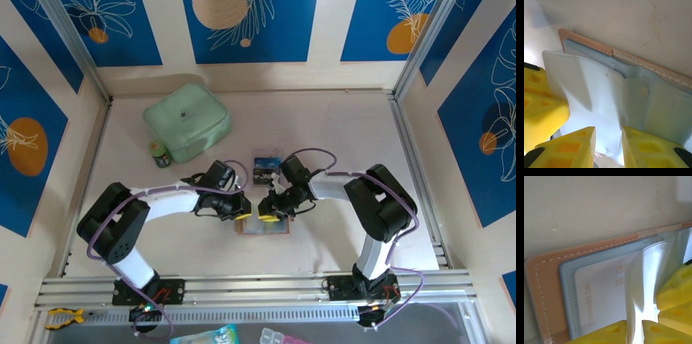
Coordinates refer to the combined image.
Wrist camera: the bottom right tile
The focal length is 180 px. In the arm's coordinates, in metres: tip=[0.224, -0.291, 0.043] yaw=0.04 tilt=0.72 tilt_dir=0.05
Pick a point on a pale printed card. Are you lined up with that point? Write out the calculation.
Pale printed card: at (600, 294)
Where the gripper would land if lowered vertically: (612, 309)
Gap right in the picture ≈ -0.007 m
Gap up in the picture ≈ 0.014 m
Picture right, in the arm's axes = (cos(yaw), sin(yaw)) = (cos(0.04), sin(0.04)) = (0.999, 0.040)
Picture up, in the arm's axes = (-sin(yaw), cos(yaw)) = (-0.040, 0.999)
Move = gap right * picture right + gap up * picture up = -0.007 * (0.999, 0.040) + 0.014 * (-0.040, 0.999) = (-0.008, 0.014) m
New position = tip + move = (0.224, -0.291) + (-0.008, 0.014) = (0.216, -0.277) m
Distance to move = sqrt((-0.008)^2 + 0.014^2) = 0.016 m
Lined up (within 0.02 m)? 0.016 < 0.02, so yes
